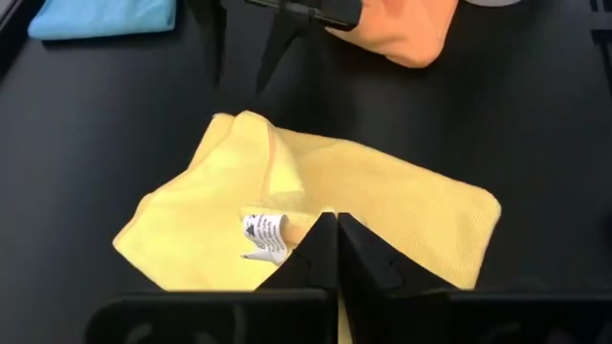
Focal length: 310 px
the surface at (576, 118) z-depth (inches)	11.2
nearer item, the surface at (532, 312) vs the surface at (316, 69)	surface at (532, 312)
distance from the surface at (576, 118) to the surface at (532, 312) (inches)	13.4
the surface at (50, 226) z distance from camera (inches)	12.3
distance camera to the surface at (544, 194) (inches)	10.3
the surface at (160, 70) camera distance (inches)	14.8
